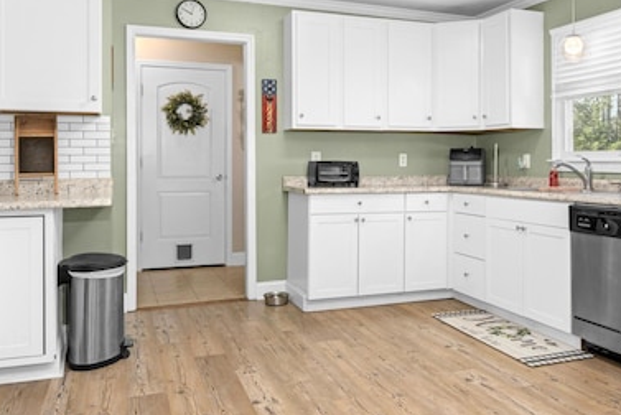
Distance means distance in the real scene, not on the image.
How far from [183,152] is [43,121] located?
276 centimetres

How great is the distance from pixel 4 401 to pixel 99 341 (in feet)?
1.79

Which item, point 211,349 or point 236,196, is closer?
point 211,349

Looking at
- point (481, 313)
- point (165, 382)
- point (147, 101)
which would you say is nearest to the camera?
point (165, 382)

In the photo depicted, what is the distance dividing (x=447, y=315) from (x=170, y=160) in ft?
11.6

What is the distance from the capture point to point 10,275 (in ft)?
11.0

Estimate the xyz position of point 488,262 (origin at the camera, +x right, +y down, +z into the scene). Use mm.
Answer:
(1278, 396, 4483)

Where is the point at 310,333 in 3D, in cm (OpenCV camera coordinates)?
(1, 82, 423)

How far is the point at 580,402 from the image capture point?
2.90 metres

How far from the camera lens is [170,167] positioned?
680 centimetres

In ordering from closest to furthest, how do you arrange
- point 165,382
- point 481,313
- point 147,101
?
1. point 165,382
2. point 481,313
3. point 147,101

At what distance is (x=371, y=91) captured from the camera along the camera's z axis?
5.18m

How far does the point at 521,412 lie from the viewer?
9.26 feet

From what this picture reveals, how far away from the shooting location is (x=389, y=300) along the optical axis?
16.4ft

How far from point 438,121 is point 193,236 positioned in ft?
9.77

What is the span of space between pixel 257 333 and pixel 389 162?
209cm

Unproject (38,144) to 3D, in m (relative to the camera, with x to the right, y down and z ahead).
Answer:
(-1.64, -0.39, 4.06)

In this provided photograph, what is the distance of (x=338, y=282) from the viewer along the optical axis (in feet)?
15.7

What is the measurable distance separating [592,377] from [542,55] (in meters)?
2.74

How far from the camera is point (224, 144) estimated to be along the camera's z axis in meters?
6.92

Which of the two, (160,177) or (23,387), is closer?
(23,387)

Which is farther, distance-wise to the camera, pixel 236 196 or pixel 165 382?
pixel 236 196

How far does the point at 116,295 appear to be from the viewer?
3729 mm
